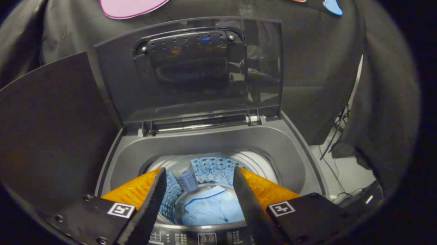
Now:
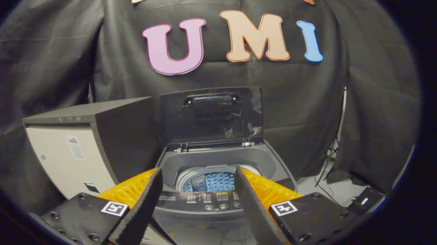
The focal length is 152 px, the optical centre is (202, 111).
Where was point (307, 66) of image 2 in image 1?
[327, 16]
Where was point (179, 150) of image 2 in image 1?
[140, 132]
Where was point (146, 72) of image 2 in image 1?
[98, 23]
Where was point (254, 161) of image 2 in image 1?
[262, 147]
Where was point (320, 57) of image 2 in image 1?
[340, 11]
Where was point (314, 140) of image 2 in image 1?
[328, 107]
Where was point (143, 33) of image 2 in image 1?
out of view
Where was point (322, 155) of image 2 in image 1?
[332, 124]
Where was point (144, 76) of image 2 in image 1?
[98, 30]
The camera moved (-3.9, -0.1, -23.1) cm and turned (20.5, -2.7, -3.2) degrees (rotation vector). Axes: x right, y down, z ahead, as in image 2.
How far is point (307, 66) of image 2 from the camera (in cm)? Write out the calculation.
Match in image 1: (327, 16)
Lens distortion: too large to triangulate
Depth ≈ 62.7 cm
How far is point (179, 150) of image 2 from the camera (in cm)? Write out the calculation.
Match in image 1: (140, 132)
Lens distortion: too large to triangulate
Depth ≈ 50.8 cm
